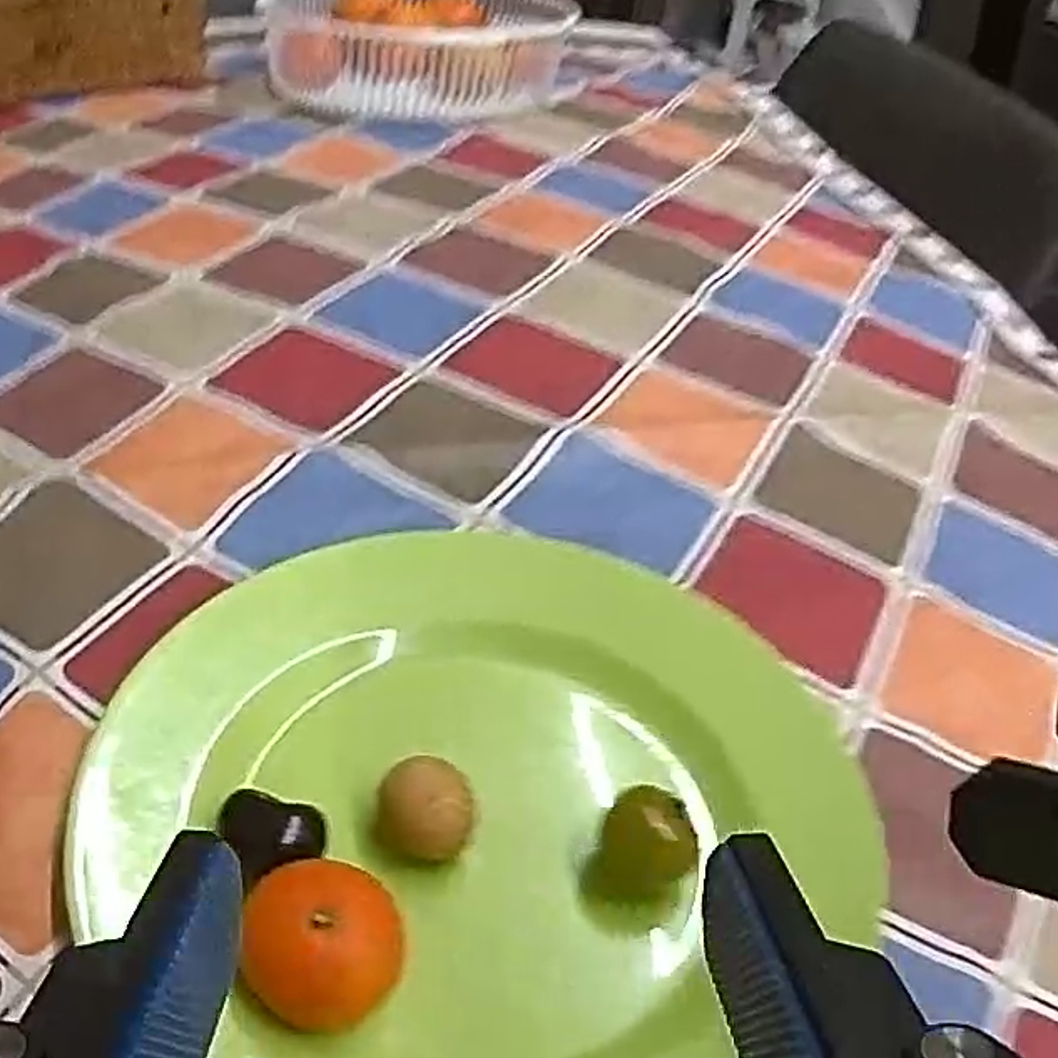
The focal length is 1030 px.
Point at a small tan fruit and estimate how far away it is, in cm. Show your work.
Position in the image: (423, 806)
Endpoints: (424, 756), (424, 868)
Span in pixels = 868 - 756 = 112 px
True span: about 3.0 cm
Distance = focal length * true span / span in pixels = 1030 * 3.0 / 112 = 27.6 cm
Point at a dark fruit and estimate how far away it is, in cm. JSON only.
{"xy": [269, 826], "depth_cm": 25.2}
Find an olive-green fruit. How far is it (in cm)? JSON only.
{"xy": [642, 839], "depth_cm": 25.7}
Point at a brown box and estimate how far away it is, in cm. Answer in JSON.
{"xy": [55, 27], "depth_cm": 70.3}
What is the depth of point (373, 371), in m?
0.453
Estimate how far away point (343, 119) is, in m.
0.711
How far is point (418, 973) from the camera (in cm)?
24.8
